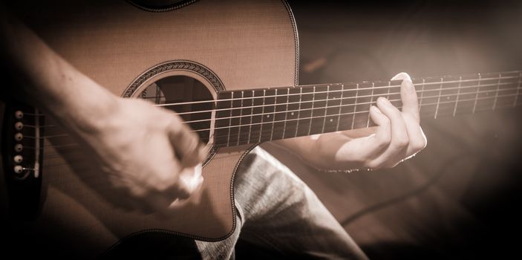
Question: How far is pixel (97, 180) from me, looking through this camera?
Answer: It's roughly 18.6 inches from the lens.

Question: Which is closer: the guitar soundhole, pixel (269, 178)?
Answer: The guitar soundhole is closest.

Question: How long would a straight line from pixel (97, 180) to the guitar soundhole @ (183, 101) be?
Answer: Around 5.1 inches.

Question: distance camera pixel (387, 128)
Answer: About 21.8 inches.

